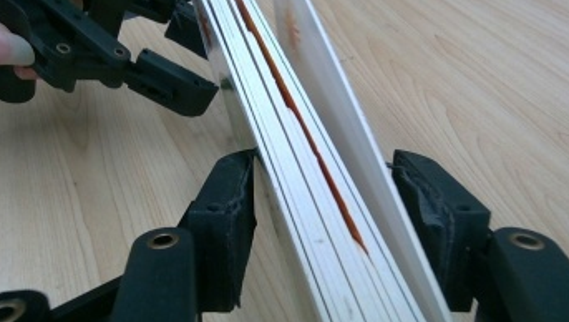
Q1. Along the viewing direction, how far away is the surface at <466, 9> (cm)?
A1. Roughly 32.8cm from the viewpoint.

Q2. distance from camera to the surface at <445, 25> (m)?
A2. It's 0.313m away.

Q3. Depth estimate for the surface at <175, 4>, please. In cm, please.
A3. It's about 20.7cm away.

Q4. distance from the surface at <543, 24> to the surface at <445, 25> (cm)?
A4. Somewhere around 8.8cm.

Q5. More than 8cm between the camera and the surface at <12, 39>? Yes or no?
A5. yes

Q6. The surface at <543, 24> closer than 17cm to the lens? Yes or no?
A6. no

